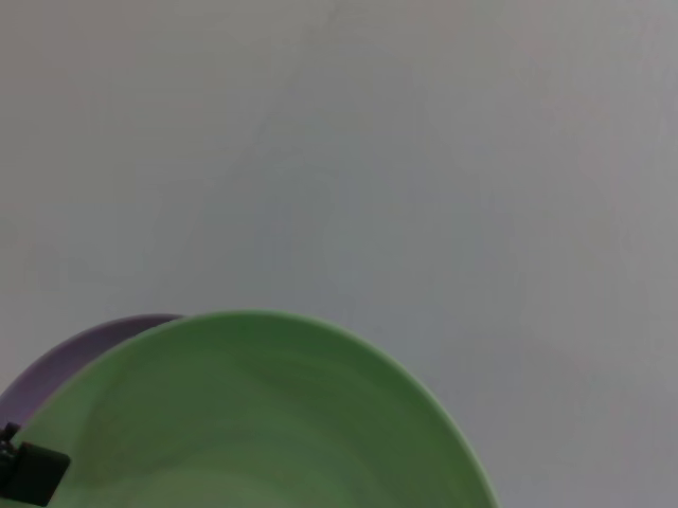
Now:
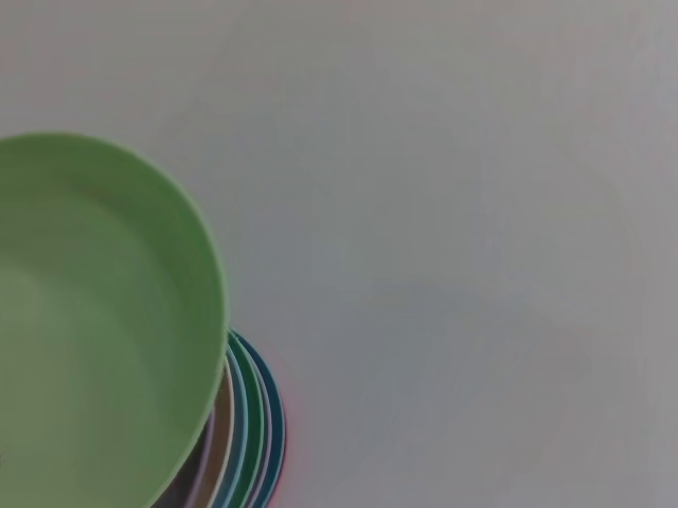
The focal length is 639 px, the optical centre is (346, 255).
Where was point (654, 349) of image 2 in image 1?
out of view
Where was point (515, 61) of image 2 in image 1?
[577, 118]
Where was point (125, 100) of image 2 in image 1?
[199, 156]
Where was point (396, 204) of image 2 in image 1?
[462, 259]
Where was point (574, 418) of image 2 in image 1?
[644, 476]
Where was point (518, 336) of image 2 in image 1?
[587, 392]
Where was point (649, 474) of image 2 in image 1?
out of view
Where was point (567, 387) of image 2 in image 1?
[636, 445]
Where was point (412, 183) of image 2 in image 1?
[477, 238]
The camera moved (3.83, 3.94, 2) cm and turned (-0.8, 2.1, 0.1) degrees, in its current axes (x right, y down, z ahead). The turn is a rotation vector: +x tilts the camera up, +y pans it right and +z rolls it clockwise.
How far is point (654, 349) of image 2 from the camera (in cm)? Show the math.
In image 1: out of view, so can't triangulate
Depth ≈ 48.3 cm
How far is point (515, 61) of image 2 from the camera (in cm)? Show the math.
In image 1: (577, 118)
Lens distortion: small
Without the rotation = (577, 118) rotated by (0.8, -2.1, -0.1) degrees = (551, 110)
Parallax in y = 110 − 61 = 49 px
Pixels from centre = 110 − 255 = -145 px
Depth = (focal length × move down − pixels from centre × move ahead) / parallax = (639 × 3.94 − (-145) × 2) / 49 = (2517.66 − (-290)) / 49 = 2807.66 / 49 = 57.3 cm
